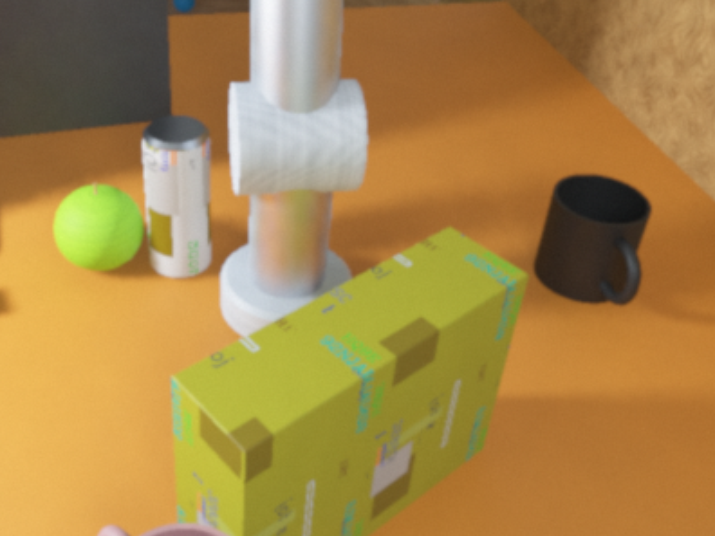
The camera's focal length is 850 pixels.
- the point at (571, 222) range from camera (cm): 70.9
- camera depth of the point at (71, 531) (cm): 52.3
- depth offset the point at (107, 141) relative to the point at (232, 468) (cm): 47.1
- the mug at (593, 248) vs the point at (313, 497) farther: mug at (593, 248)
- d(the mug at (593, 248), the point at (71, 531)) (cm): 44.6
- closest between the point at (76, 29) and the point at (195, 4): point at (76, 29)
